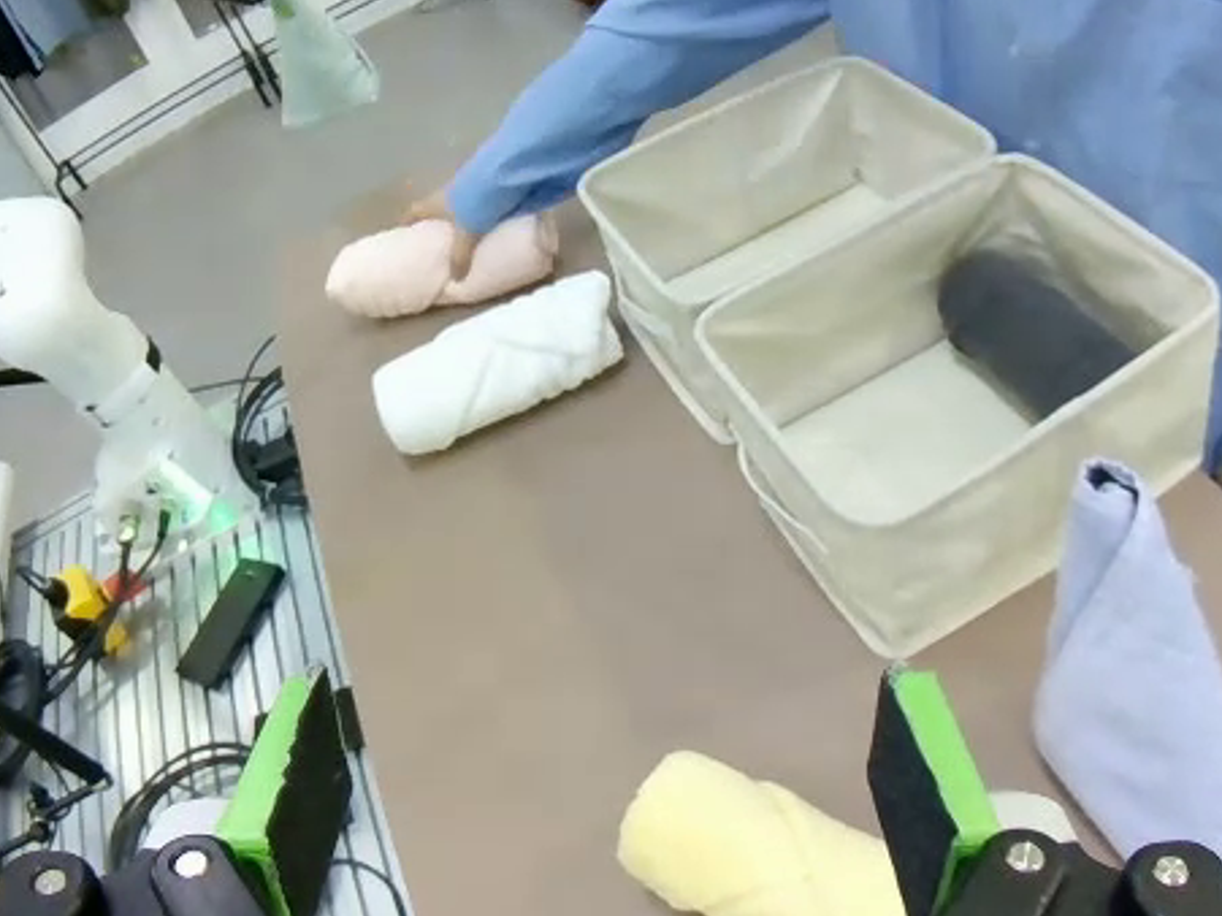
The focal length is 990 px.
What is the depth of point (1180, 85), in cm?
50.5
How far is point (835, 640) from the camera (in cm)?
60.6
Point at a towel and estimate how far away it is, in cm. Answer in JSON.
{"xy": [1142, 733], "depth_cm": 40.9}
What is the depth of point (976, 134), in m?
0.674
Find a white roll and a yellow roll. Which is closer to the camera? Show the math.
White roll: at (521, 353), depth: about 79.2 cm
Yellow roll: at (727, 846), depth: about 46.3 cm
Compare the depths: 46.3 < 79.2
Closer to the camera: yellow roll
